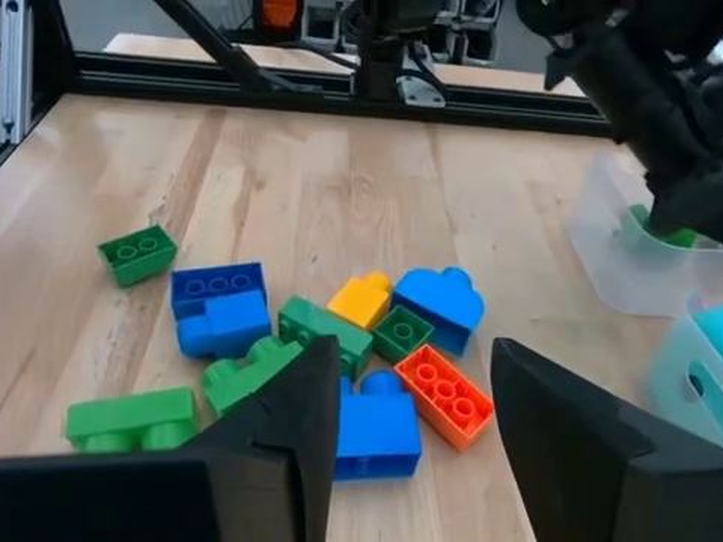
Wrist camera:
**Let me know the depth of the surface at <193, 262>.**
around 0.391 metres

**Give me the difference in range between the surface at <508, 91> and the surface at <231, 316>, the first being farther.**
around 0.325 metres

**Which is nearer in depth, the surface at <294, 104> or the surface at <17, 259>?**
the surface at <17, 259>

